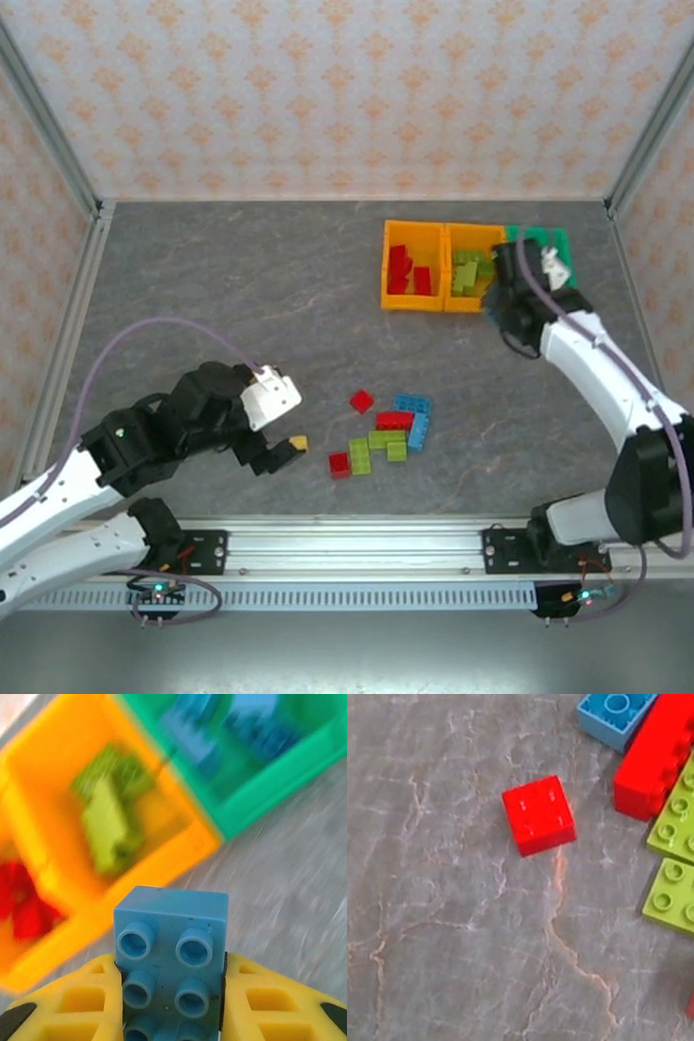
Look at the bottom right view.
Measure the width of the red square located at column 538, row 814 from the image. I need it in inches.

1.3 in

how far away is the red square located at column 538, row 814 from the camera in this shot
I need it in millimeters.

300 mm

